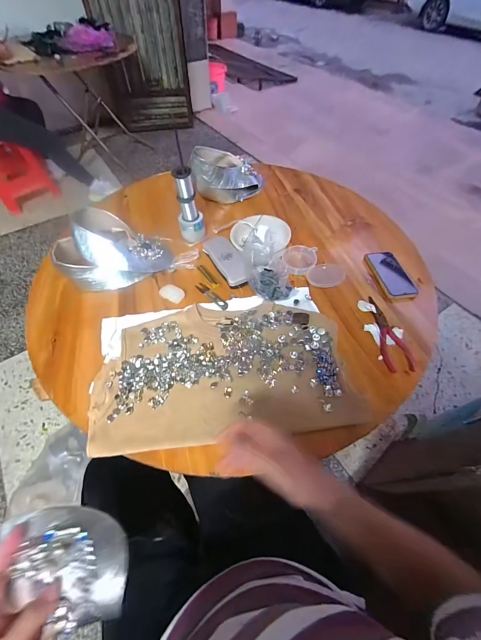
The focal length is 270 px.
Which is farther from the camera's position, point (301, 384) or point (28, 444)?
point (28, 444)

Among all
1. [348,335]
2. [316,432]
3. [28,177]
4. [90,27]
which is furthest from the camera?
[28,177]

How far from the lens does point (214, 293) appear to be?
2.016ft

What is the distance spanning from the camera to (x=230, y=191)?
77.7 cm

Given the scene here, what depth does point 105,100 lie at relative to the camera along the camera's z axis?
6.872 ft

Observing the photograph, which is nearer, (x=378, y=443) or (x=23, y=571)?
(x=23, y=571)

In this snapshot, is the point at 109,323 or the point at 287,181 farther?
the point at 287,181

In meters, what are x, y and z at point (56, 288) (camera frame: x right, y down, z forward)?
(-0.432, -0.073, 0.632)

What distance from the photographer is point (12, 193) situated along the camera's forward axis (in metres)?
1.93

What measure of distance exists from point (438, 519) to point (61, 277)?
123.0 cm

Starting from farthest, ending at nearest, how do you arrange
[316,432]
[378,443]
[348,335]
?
[378,443] > [348,335] > [316,432]

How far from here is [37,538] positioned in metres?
0.30

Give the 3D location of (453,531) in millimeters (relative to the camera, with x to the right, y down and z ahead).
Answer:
(601, 598, 760)

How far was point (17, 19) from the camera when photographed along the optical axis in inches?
65.36

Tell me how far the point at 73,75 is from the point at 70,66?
0.392 ft

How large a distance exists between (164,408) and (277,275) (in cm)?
33.3

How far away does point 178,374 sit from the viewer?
1.636 feet

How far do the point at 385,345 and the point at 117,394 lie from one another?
1.669 ft

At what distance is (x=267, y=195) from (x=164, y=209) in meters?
0.31

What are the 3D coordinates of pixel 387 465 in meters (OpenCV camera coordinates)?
(0.531, 0.526, 0.975)

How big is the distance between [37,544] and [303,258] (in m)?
0.67

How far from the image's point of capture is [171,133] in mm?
2074

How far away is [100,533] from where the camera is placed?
12.04 inches
